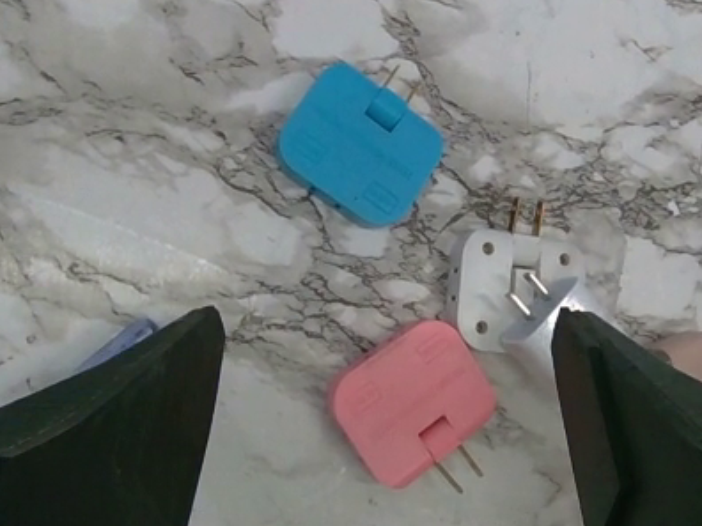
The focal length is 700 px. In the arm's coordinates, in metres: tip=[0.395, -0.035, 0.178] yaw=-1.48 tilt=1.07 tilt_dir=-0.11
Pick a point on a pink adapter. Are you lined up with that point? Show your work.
Pink adapter: at (415, 397)
Where the gripper would land if it went straight down: (281, 338)
Offset right in the image: about 0.056 m
Offset up in the image: about -0.025 m
Image right, in the arm's axes = (cos(yaw), sin(yaw)) = (cos(-1.48), sin(-1.48)) = (0.091, -0.996)
Image up, in the arm's axes = (-sin(yaw), cos(yaw)) = (0.996, 0.091)
Move = offset right * image right + offset up * image up = 0.056 * (0.091, -0.996) + (-0.025) * (0.996, 0.091) = (-0.020, -0.058) m
Goal = tip + move = (0.395, -0.035) + (-0.020, -0.058) = (0.375, -0.093) m
Length of the move = sqrt((-0.020)^2 + (-0.058)^2) = 0.061 m
Lined up (within 0.02 m)? 0.061 >= 0.02, so no
